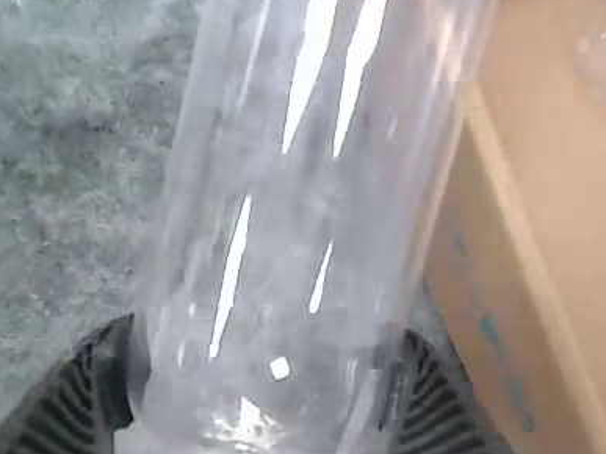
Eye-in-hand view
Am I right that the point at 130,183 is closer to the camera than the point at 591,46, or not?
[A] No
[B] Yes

B

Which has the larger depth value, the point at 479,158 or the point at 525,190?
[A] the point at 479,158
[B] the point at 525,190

B

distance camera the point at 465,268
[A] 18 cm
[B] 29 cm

A

